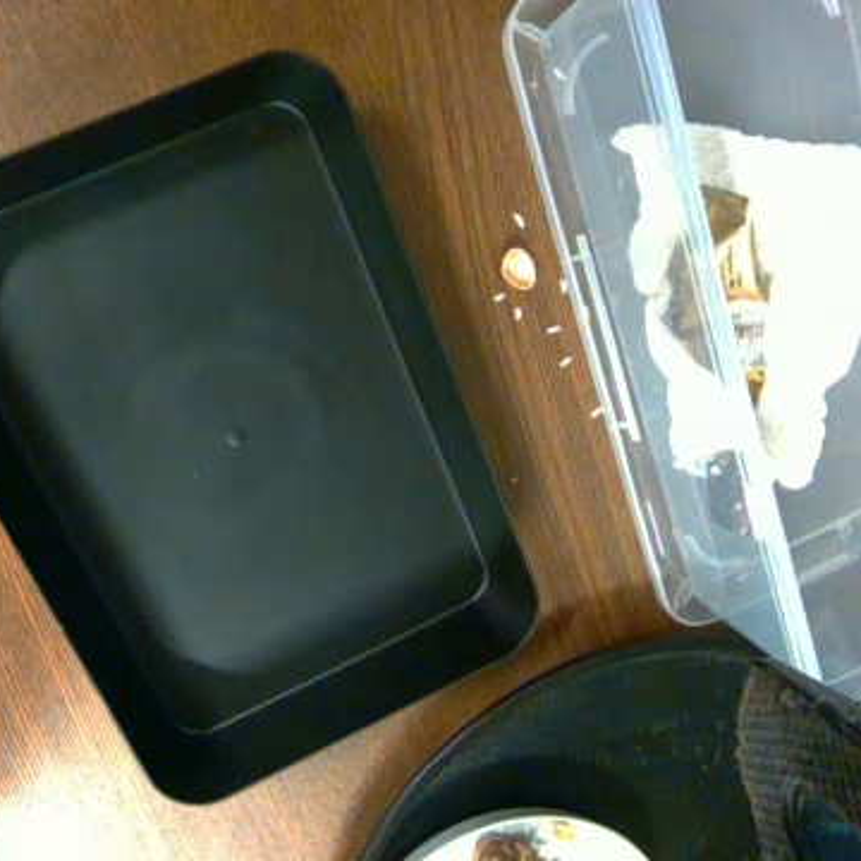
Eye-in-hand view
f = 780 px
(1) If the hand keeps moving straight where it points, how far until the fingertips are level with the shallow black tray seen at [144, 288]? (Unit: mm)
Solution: 251 mm
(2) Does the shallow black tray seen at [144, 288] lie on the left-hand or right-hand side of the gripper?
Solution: left
